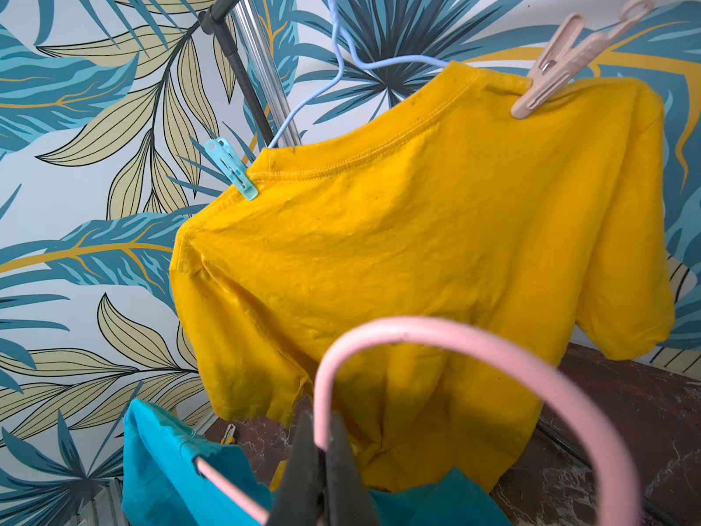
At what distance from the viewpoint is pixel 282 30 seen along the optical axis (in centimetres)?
60.5

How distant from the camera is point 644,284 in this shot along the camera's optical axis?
295 millimetres

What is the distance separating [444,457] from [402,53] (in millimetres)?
600

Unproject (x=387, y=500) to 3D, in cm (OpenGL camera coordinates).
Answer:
(4.9, -30.6, -42.0)

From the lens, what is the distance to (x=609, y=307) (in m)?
0.317

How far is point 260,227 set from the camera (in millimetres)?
261

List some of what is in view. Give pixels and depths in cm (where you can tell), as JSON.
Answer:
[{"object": "pink hanger", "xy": [474, 337]}, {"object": "teal clothespin", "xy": [231, 169], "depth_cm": 24.2}]

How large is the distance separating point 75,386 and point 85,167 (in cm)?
38.2

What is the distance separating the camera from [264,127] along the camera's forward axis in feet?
1.360

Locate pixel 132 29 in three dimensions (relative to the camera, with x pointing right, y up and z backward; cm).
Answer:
(-38.7, 38.6, -47.7)

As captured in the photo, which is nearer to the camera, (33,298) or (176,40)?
(33,298)

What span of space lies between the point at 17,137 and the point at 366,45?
581mm

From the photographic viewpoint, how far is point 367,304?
316 millimetres

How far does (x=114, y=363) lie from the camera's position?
55.0 centimetres

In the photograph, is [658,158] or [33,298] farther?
[33,298]

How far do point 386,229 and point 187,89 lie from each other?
1.817ft

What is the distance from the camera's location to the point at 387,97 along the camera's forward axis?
0.559 meters
